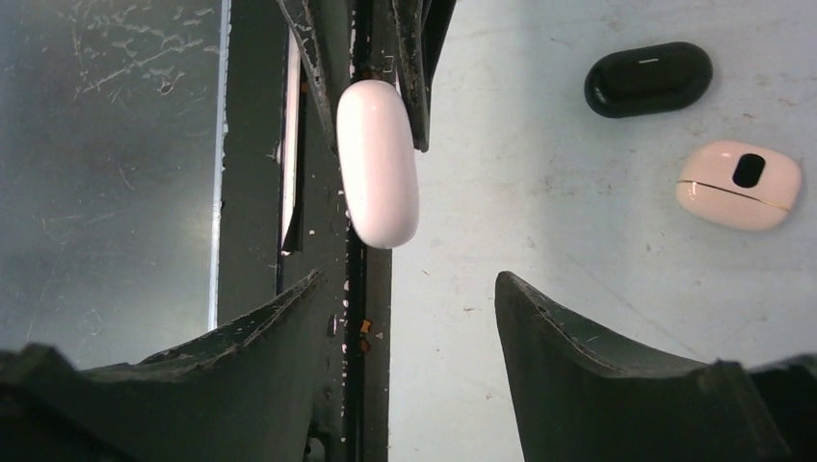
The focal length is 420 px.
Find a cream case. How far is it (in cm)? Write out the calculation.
Pixel: (739, 182)
Edge pixels: (725, 225), (751, 145)
Apparent size = √((751 − 725)² + (225 − 145)²) = 84 px
Real size ≈ 4.4 cm
Depth = focal length × real size ÷ apparent size = 420 × 4.4 ÷ 84 = 22.0 cm
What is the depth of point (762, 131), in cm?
23.5
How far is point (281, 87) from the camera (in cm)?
33.3
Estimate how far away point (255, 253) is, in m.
0.33
